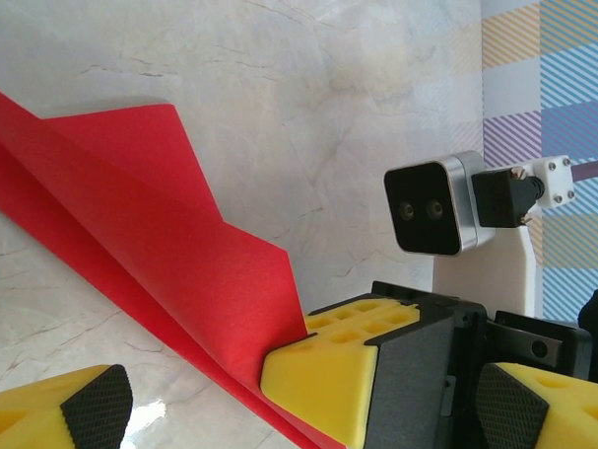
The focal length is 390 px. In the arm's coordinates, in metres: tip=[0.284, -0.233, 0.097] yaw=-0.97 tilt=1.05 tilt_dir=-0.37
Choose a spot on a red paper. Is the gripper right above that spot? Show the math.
Red paper: pixel (106, 187)
Going straight down, the gripper lands at: (120, 344)
Offset right in the picture ≈ -0.020 m
Offset up in the picture ≈ 0.051 m
Picture right, in the arm's axes = (cos(yaw), sin(yaw)) = (cos(-0.97), sin(-0.97)) = (0.565, -0.825)
Picture up, in the arm's axes = (-sin(yaw), cos(yaw)) = (0.825, 0.565)
Move = offset right × picture right + offset up × picture up = -0.020 × (0.565, -0.825) + 0.051 × (0.825, 0.565) = (0.031, 0.045) m
New position = tip + move = (0.284, -0.233) + (0.031, 0.045) = (0.315, -0.188) m
Length of the move = √(0.031² + 0.045²) = 0.055 m
Lined up (within 0.02 m)? 0.055 ≥ 0.02, so no
